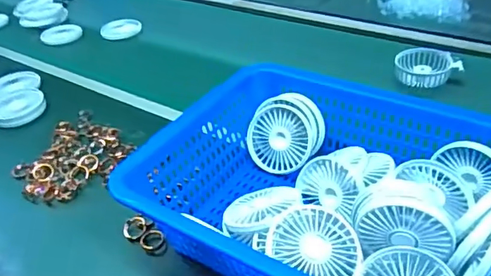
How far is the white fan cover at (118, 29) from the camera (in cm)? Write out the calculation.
Endpoints: (99, 33), (142, 26)
Physical span ≈ 9.7 cm
Span in pixels = √((142 - 99)² + (33 - 26)²) = 44 px
Focal length ≈ 480 px
Distance = focal length × physical span / span in pixels = 480 × 9.7 / 44 = 105.8 cm
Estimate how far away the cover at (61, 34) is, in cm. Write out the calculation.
Endpoints: (40, 39), (83, 30)
Physical span ≈ 9.9 cm
Span in pixels = √((83 - 40)² + (39 - 30)²) = 44 px
Distance = focal length × physical span / span in pixels = 480 × 9.9 / 44 = 108.0 cm
